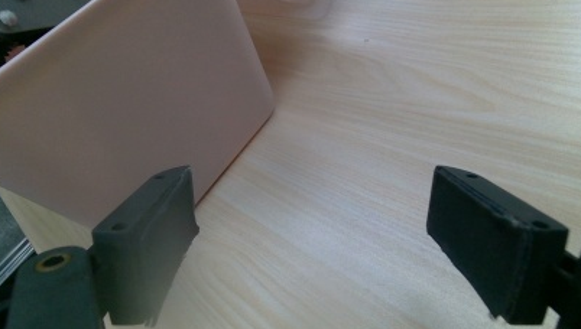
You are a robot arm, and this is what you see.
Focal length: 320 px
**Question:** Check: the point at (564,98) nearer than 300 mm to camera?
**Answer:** yes

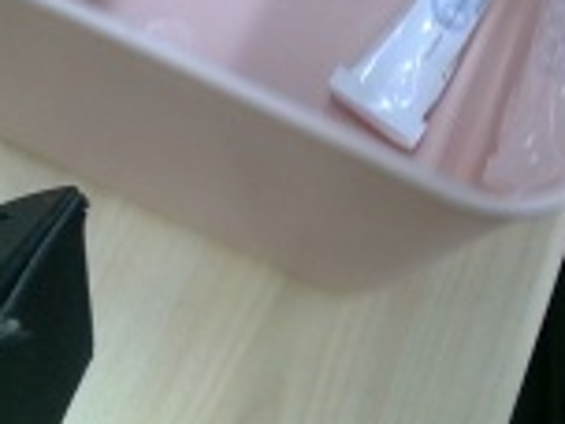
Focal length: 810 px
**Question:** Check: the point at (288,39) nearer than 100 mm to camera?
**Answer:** no

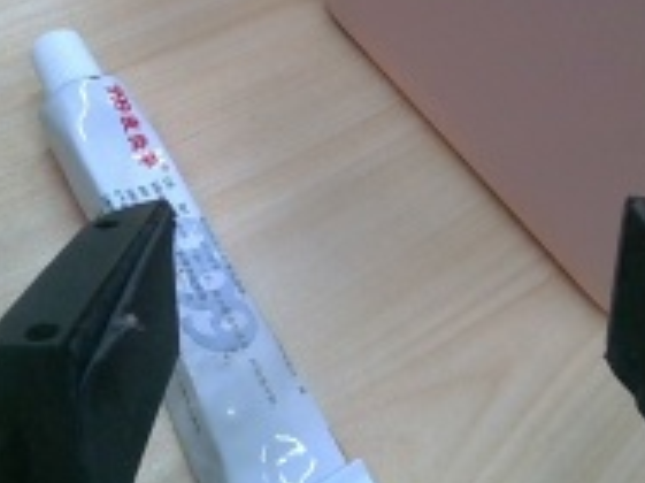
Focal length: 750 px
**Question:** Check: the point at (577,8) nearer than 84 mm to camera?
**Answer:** no

